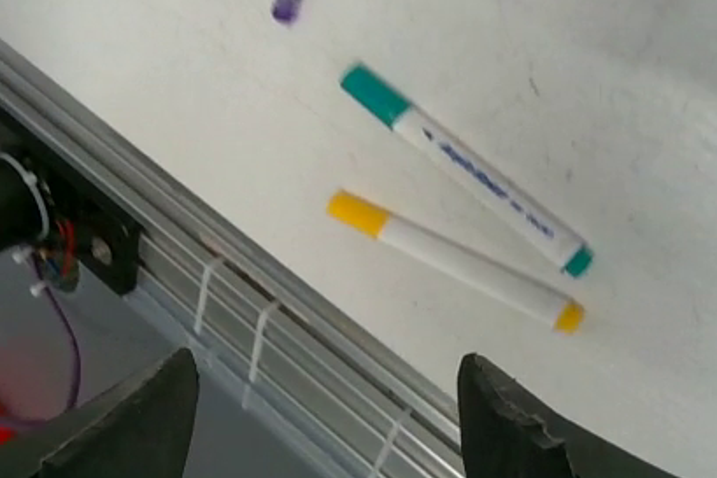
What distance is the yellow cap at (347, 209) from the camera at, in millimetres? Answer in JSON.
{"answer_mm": 314}
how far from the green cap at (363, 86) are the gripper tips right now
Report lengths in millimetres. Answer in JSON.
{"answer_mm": 162}
